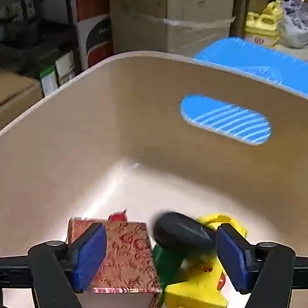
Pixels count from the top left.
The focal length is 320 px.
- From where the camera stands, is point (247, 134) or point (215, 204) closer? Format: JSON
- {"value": "point (215, 204)"}
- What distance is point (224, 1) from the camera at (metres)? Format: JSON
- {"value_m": 1.035}
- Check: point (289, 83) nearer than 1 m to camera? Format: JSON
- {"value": true}
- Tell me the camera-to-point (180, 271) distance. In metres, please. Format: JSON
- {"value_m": 0.203}
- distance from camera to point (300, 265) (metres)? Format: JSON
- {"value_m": 0.086}
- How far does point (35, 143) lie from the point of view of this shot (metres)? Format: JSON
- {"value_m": 0.225}
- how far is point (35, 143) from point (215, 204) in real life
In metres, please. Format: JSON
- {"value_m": 0.169}
